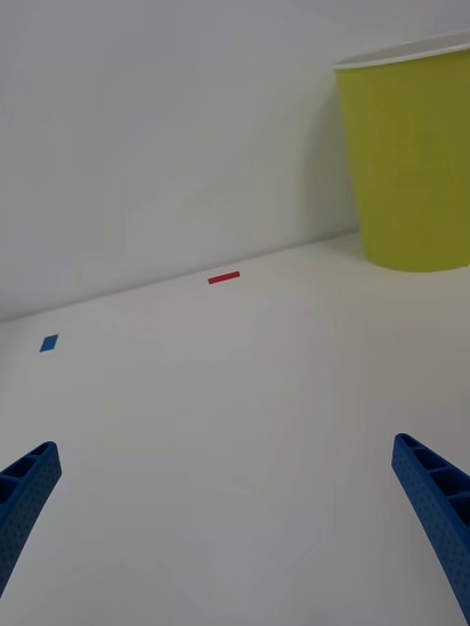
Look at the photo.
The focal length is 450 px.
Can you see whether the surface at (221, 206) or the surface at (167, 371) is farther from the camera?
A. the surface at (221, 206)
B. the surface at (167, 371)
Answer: A.
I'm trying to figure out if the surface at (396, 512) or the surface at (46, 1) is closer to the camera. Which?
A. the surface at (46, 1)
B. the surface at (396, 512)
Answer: B.
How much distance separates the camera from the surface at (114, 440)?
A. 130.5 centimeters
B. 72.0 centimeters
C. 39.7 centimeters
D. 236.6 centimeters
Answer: C.
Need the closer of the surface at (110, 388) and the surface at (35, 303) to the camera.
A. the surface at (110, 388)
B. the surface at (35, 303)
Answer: A.
